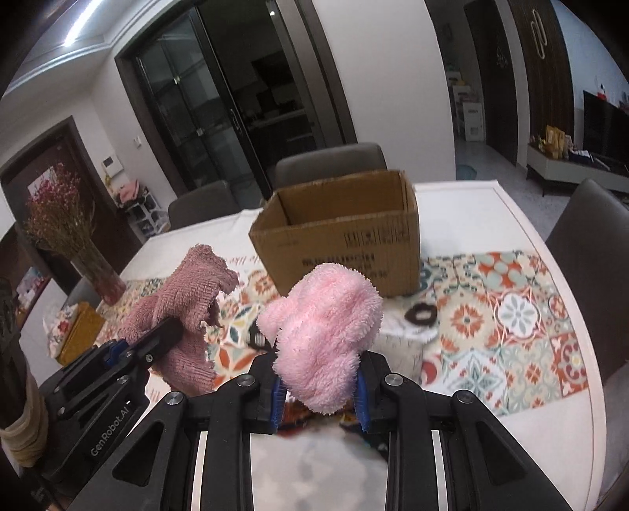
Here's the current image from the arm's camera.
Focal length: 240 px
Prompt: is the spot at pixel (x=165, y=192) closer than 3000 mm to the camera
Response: Yes.

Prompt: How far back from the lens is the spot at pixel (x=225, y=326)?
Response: 431 mm.

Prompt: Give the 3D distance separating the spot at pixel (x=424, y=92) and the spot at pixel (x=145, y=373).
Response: 1510 mm.

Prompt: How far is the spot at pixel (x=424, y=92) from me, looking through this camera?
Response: 964 mm.

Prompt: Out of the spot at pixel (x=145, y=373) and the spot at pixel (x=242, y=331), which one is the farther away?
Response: The spot at pixel (x=242, y=331).

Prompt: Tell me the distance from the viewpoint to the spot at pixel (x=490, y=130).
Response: 2206 mm.

